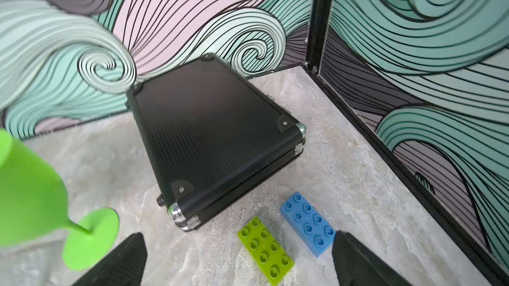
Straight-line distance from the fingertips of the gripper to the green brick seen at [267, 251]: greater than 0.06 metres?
yes
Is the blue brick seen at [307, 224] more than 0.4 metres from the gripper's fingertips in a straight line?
no
